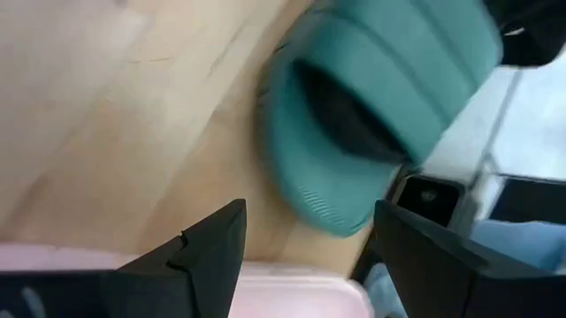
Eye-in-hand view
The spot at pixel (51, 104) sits 11.2 cm from the camera.
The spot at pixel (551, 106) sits 241.1 cm from the camera.
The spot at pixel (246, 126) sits 15.3 cm from the camera.
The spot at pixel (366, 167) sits 15.9 cm from the camera.
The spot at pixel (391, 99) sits 13.0 cm from the camera.
